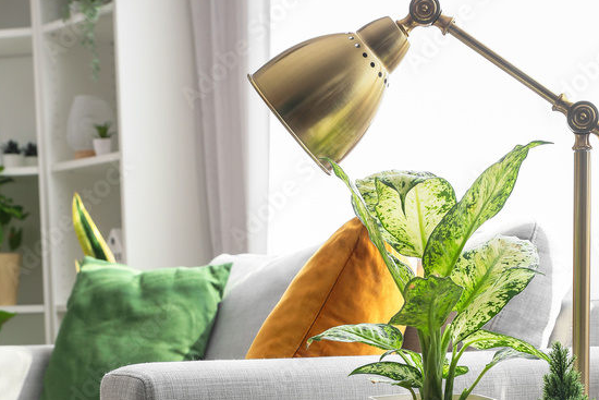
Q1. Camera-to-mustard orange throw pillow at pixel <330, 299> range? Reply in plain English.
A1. The mustard orange throw pillow at pixel <330, 299> sits about 6.7 ft away.

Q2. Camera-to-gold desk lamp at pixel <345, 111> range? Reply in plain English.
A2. The gold desk lamp at pixel <345, 111> sits about 5.7 ft away.

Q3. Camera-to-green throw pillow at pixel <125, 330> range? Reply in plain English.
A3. The green throw pillow at pixel <125, 330> sits about 9.1 ft away.

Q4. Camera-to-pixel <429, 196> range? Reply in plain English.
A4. Pixel <429, 196> sits about 5.4 ft away.

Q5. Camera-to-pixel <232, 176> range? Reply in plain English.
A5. Pixel <232, 176> sits about 12.0 ft away.

